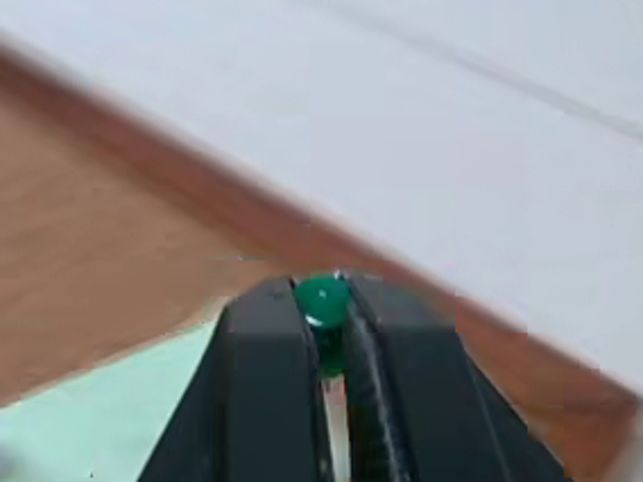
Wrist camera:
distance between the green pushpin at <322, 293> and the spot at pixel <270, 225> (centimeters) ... 13
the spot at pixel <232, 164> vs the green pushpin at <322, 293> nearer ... green pushpin at <322, 293>
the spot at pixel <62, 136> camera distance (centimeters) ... 24
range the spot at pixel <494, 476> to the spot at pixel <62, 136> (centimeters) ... 20
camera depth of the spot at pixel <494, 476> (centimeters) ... 7
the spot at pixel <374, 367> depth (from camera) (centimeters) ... 8
